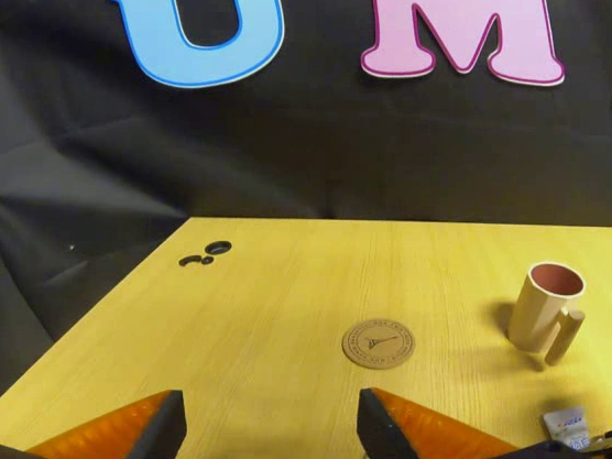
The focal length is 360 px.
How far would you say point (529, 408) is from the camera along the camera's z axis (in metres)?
0.276

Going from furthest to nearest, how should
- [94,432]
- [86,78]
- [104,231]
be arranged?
[104,231] > [86,78] > [94,432]

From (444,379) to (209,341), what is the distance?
297 millimetres

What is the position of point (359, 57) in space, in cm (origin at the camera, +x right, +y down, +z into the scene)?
(9.2, -31.1, 50.1)

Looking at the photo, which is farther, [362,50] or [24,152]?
[24,152]

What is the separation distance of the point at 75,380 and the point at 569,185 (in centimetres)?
91.1

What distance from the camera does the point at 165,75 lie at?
0.528 meters

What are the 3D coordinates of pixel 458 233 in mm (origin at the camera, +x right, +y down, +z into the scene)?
(303, 7, 655)

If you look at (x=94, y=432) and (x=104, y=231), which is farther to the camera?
(x=104, y=231)

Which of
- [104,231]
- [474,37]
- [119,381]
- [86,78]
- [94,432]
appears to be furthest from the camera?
[104,231]

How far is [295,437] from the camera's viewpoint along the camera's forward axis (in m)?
0.290

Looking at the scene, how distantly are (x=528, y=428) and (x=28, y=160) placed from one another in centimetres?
97.8

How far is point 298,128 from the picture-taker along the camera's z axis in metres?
0.595

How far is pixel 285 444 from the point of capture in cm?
28.3

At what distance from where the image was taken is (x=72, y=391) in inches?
13.04

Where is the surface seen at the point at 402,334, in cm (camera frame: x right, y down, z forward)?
(12.5, 14.9, 42.1)

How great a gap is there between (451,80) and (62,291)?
946mm

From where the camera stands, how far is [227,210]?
0.734 m

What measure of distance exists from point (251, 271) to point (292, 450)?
358mm

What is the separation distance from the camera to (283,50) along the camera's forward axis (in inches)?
19.70

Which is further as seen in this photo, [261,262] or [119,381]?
[261,262]

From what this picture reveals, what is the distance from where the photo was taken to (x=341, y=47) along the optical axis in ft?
1.615

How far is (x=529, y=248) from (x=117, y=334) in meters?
0.729
